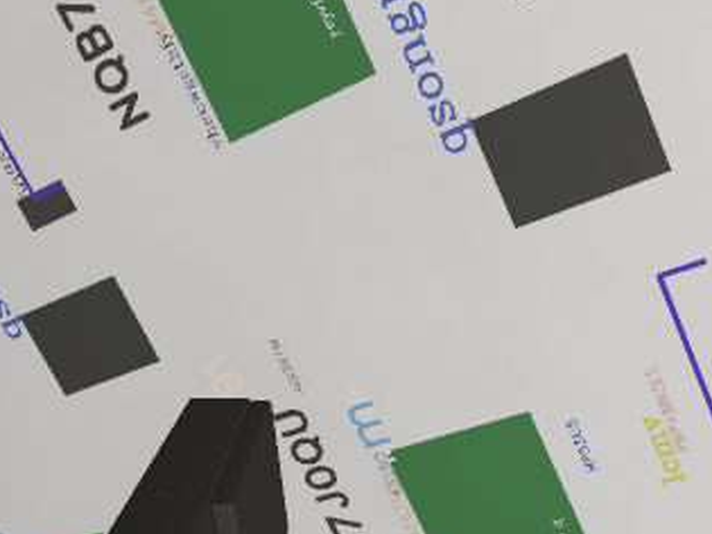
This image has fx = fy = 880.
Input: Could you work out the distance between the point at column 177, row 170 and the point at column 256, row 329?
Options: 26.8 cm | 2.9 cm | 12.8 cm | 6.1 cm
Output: 2.9 cm
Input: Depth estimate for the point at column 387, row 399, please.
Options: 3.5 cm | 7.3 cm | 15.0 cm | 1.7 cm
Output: 15.0 cm
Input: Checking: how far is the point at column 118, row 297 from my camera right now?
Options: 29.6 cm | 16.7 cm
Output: 16.7 cm
